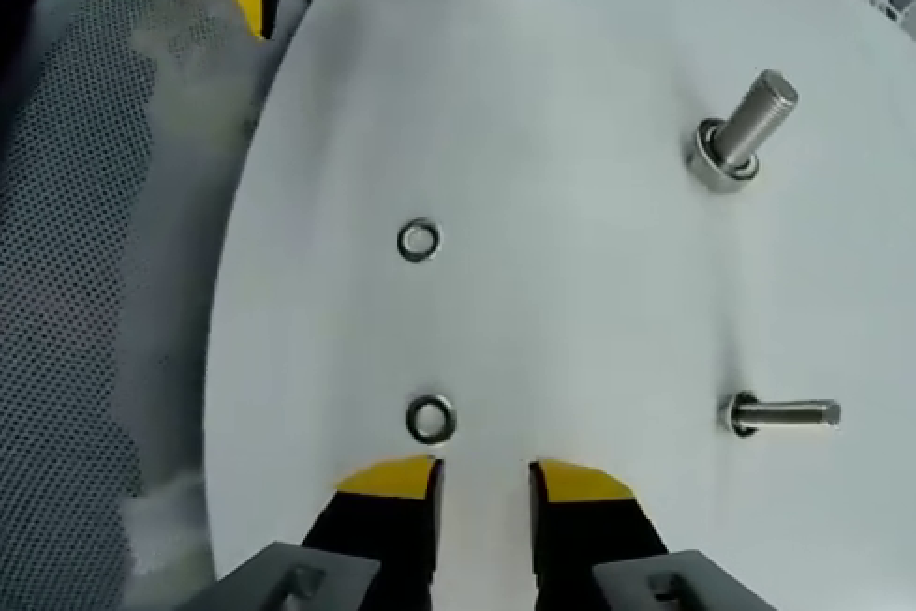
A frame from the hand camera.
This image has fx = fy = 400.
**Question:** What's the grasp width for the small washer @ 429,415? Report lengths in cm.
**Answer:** About 1.9 cm across.

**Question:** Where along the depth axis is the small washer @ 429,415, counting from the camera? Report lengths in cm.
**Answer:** Somewhere near 14.4 cm.

